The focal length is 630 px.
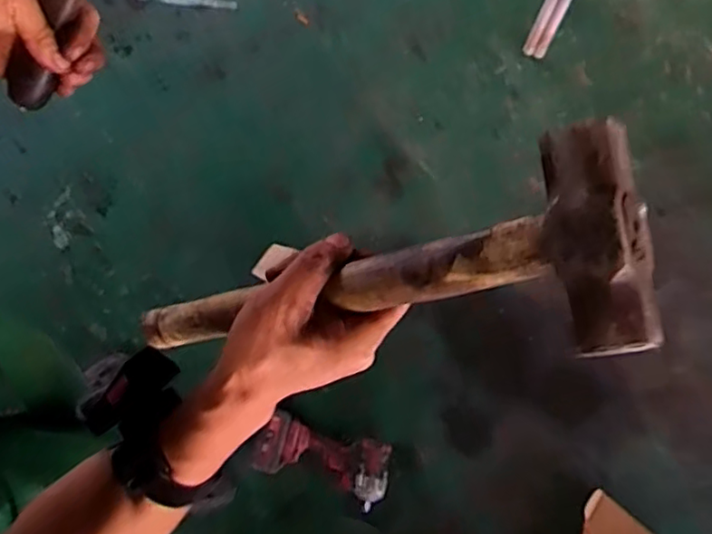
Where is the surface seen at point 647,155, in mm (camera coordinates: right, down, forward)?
(704, -270, 1527)

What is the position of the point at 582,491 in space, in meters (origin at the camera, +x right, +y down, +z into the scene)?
(0.458, 0.455, 1.281)

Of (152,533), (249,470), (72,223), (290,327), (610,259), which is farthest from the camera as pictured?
(72,223)

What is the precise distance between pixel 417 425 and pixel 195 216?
2.184ft

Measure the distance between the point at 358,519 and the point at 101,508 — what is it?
0.93 m

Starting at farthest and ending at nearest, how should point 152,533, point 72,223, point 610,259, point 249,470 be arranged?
point 72,223, point 249,470, point 152,533, point 610,259

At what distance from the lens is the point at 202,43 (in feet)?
4.88

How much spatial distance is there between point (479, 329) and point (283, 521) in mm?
551

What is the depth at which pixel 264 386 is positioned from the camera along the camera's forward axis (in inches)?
15.18

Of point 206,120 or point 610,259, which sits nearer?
point 610,259

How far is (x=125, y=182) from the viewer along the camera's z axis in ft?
4.62

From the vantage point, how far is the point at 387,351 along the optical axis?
55.86 inches

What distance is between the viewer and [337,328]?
0.38m

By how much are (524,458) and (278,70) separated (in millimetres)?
1031

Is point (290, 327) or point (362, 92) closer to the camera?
point (290, 327)

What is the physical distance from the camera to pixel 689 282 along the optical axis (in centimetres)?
138.5

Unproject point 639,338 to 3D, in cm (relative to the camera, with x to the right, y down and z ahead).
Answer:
(12.0, 3.0, 26.7)

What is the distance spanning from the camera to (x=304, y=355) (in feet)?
1.22

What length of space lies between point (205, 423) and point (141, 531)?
9.6 centimetres

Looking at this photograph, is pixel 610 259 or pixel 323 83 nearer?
pixel 610 259

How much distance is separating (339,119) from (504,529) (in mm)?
960

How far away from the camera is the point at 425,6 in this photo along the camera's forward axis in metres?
1.61

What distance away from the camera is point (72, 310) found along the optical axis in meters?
1.35
